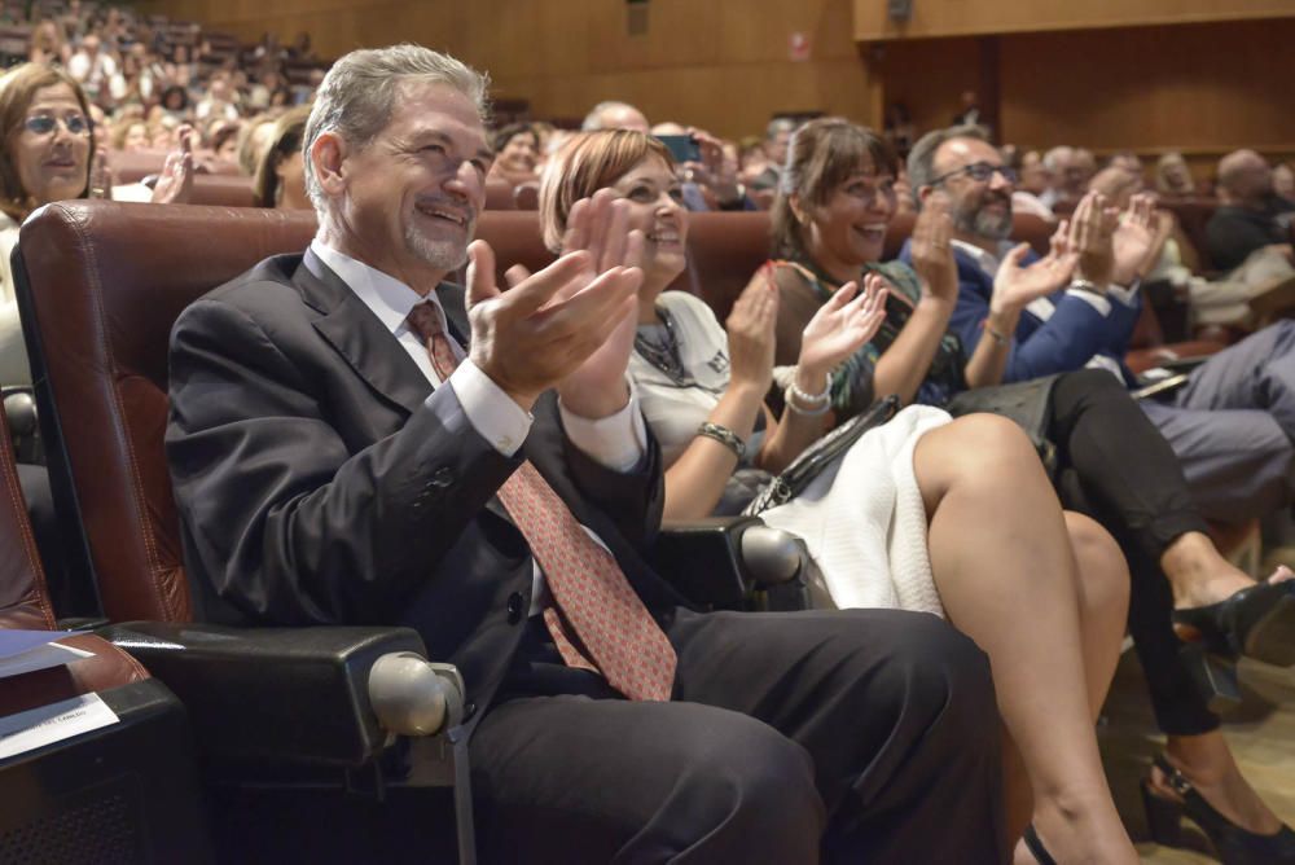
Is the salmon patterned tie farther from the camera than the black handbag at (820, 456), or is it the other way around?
black handbag
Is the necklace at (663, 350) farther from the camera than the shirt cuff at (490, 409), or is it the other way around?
necklace
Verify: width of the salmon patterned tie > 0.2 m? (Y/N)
N
